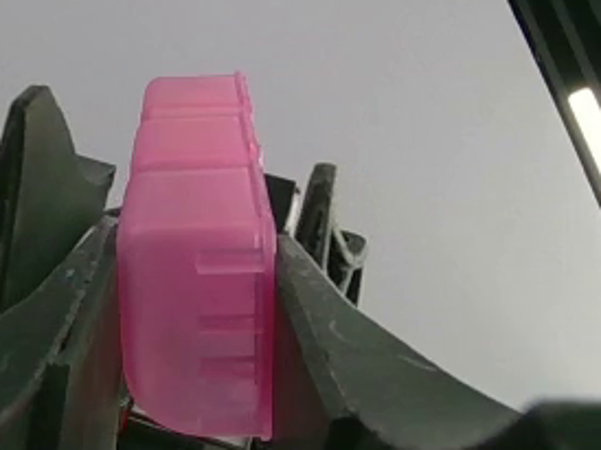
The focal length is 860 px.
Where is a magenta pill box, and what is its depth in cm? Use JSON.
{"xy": [194, 218], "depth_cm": 12.4}
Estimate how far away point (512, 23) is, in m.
0.971
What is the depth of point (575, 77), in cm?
336.7
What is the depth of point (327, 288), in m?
0.112
